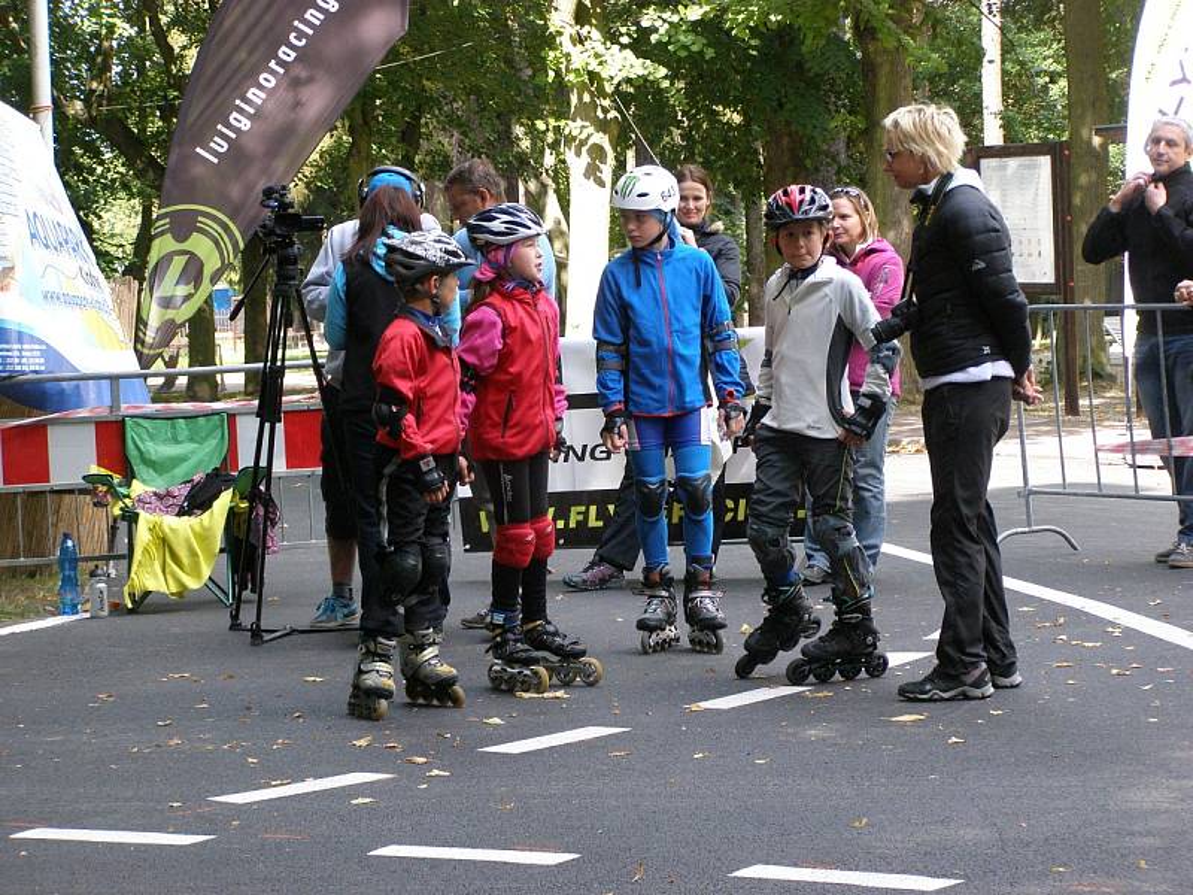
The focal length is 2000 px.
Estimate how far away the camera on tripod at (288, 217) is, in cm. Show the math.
Edges: (260, 225), (325, 225)
Physical size ≈ 29.0 cm
Apparent size = 325 - 260 = 65 px
Depth = focal length · physical size / apparent size = 2000 · 29.0 / 65 = 892.3 cm
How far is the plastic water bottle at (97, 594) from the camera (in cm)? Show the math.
Edges: (98, 564), (99, 617)
Physical size ≈ 27.9 cm
Apparent size = √((99 - 98)² + (617 - 564)²) = 53 px
Depth = focal length · physical size / apparent size = 2000 · 27.9 / 53 = 1052.8 cm
